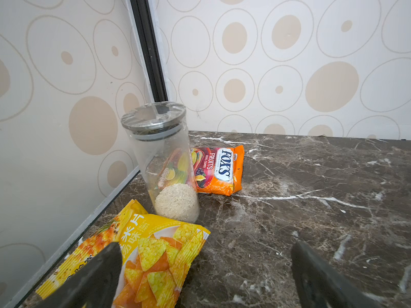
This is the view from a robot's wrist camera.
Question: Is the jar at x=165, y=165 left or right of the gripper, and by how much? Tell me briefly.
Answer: Roughly 4.6 cm to the left for the jar at x=165, y=165.

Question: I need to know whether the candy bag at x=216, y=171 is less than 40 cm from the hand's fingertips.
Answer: yes

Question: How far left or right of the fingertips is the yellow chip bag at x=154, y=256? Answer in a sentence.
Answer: My estimate is 5.4 cm to the left.

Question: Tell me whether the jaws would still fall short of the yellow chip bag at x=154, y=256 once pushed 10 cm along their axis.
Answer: no

